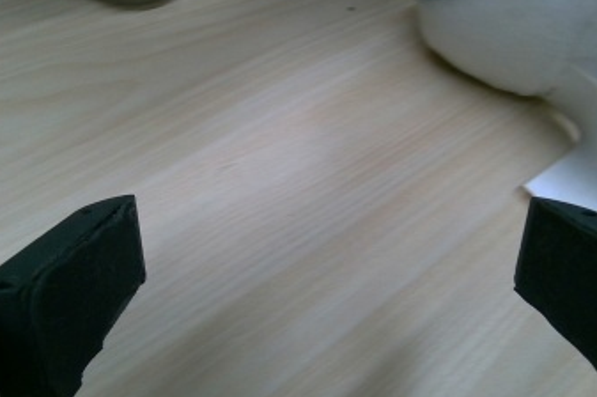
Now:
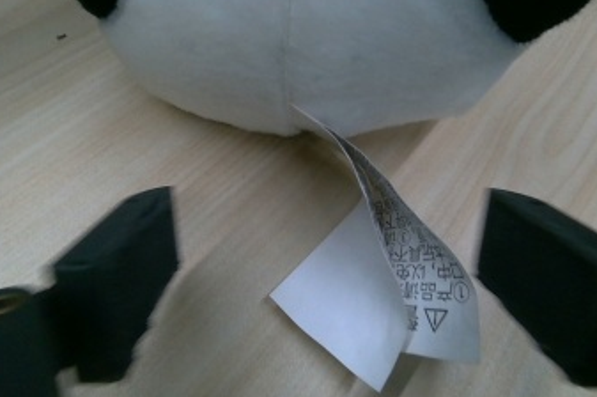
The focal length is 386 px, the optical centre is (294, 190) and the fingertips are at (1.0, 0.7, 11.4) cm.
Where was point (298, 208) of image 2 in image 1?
[530, 143]
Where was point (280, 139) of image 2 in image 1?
[516, 97]
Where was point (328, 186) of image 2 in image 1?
[550, 134]
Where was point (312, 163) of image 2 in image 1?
[537, 119]
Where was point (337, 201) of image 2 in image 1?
[557, 144]
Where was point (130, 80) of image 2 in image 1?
[409, 40]
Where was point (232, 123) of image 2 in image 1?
[492, 78]
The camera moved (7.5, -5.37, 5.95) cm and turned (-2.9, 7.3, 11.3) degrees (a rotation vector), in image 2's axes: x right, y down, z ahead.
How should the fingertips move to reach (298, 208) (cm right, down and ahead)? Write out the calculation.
In image 1: (530, 143)
Lens distortion: small
Without the rotation = (530, 143) rotated by (2.9, -7.3, -11.3) degrees = (455, 88)
Shift in x = 455 - 298 = 157 px
Pixels from centre = 455 - 294 = 161 px
Depth = (focal length * move right - pixels from centre * move ahead) / shift = (386 * 7.5 - 161 * 5.95) / 157 = (2895 - 957.95) / 157 = 1937.05 / 157 = 12.3 cm
Right of the camera = (x - centre x) * depth / focal length = (298 - 294) * 12.3 / 386 = 0.1 cm
Down from the camera = (y - centre y) * depth / focal length = (208 - 190) * 12.3 / 386 = 0.6 cm
Offset = (right, down, depth) - fingertips = (0.1, 0.6, 12.3) - (1.0, 0.7, 11.4) = (-0.9, -0.1, 0.9) cm
Would the fingertips close on that exact spot? maybe
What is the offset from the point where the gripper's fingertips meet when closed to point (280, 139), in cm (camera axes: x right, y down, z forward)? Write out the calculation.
In image 1: (516, 97)
Lens distortion: small
Without the rotation = (516, 97) rotated by (2.9, -7.3, -11.3) degrees = (435, 47)
Shift in x = 435 - 280 = 155 px
Pixels from centre = 435 - 294 = 141 px
Depth = (focal length * move right - pixels from centre * move ahead) / shift = (386 * 7.5 - 141 * 5.95) / 155 = (2895 - 838.95) / 155 = 2056.05 / 155 = 13.3 cm
Right of the camera = (x - centre x) * depth / focal length = (280 - 294) * 13.3 / 386 = -0.5 cm
Down from the camera = (y - centre y) * depth / focal length = (139 - 190) * 13.3 / 386 = -1.8 cm
Offset = (right, down, depth) - fingertips = (-0.5, -1.8, 13.3) - (1.0, 0.7, 11.4) = (-1.5, -2.5, 1.9) cm
Would the fingertips close on that exact spot? no
